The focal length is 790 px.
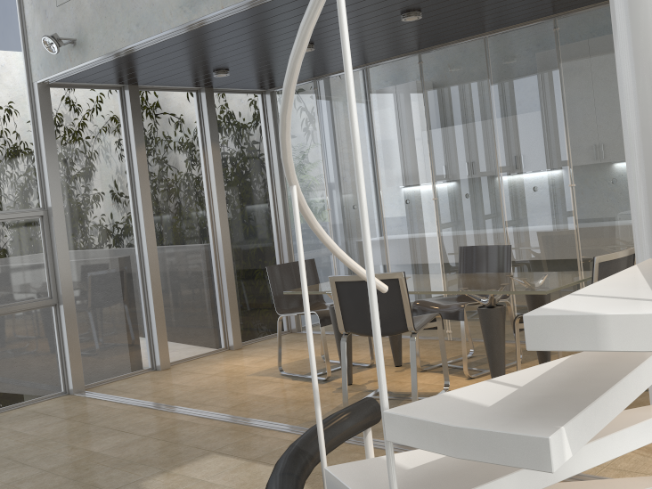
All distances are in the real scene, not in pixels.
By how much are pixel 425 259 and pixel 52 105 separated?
12.0ft

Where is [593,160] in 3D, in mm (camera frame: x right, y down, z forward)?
(2114, -663, 6289)

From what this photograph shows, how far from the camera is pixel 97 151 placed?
7.14 m

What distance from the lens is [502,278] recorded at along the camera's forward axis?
5.61 meters

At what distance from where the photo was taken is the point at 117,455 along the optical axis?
487 cm

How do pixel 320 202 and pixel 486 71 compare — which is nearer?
pixel 486 71

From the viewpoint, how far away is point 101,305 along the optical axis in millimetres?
7122

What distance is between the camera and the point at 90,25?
19.6 feet

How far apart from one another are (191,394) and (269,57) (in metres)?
2.89

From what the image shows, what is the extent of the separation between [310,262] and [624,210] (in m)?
2.62

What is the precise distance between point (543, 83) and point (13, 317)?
4780mm

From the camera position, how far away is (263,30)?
18.6 feet

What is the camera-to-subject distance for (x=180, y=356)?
774 cm

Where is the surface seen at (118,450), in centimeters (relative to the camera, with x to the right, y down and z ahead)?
(-131, 130, 499)

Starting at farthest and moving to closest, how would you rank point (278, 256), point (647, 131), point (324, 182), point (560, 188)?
point (278, 256), point (324, 182), point (560, 188), point (647, 131)

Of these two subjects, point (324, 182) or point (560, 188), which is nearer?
point (560, 188)

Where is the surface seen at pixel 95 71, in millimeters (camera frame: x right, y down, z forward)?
(-1913, -1435, 6470)

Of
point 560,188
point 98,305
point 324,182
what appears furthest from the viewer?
point 324,182

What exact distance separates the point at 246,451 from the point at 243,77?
405cm

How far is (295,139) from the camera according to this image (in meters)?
8.47

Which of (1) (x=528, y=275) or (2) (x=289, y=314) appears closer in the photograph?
(1) (x=528, y=275)

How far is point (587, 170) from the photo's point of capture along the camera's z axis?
20.8ft

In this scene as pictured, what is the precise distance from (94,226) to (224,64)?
1.88 meters
